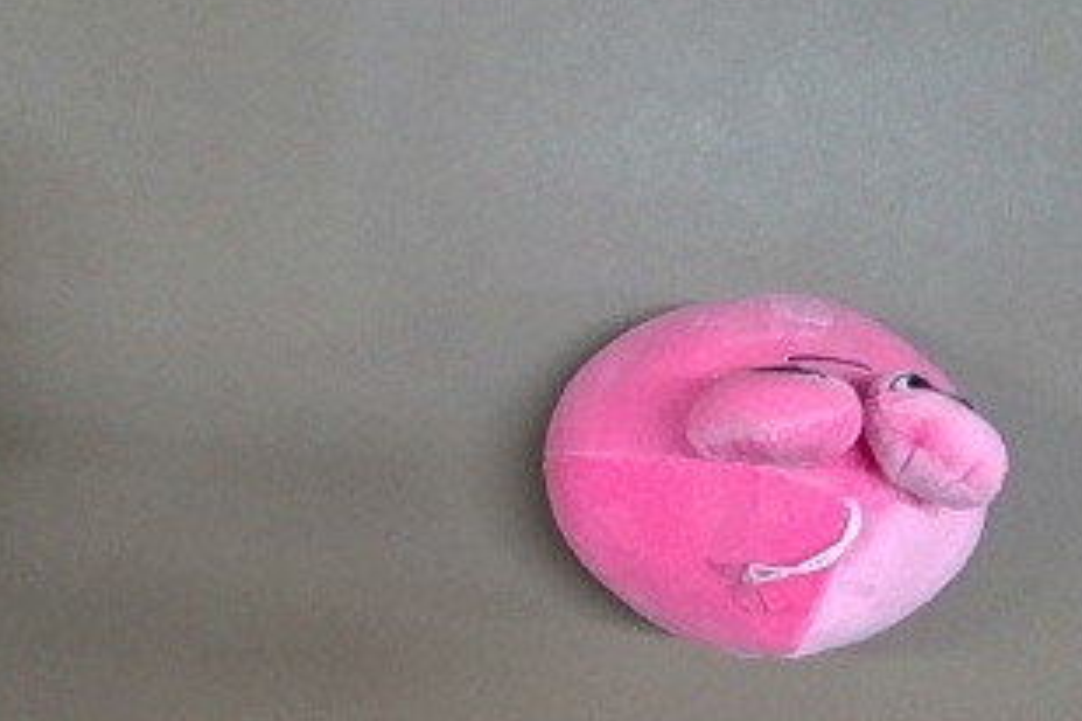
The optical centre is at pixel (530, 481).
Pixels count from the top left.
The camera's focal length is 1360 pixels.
Relative to the camera, where is the hot-pink plush toy? Axes are x right, y down, z forward; units are centimetres.

(9.1, -0.1, 50.2)

